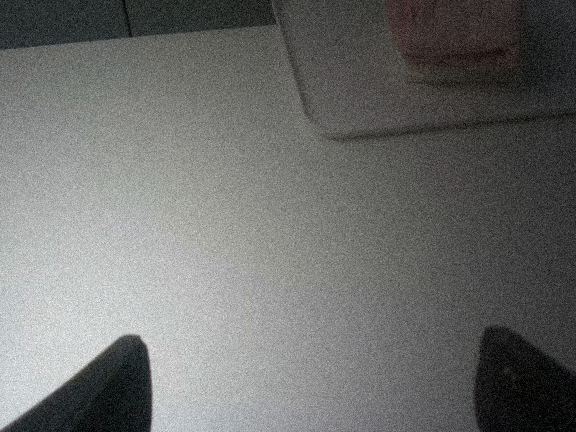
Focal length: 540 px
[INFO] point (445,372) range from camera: 40.2 cm
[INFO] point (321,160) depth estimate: 52.8 cm
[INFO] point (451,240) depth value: 47.6 cm
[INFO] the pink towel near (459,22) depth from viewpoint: 55.5 cm
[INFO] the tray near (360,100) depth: 58.7 cm
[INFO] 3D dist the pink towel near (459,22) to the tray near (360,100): 12.3 cm
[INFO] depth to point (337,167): 52.2 cm
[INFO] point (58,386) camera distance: 38.2 cm
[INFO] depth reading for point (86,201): 48.3 cm
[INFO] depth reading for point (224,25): 72.3 cm
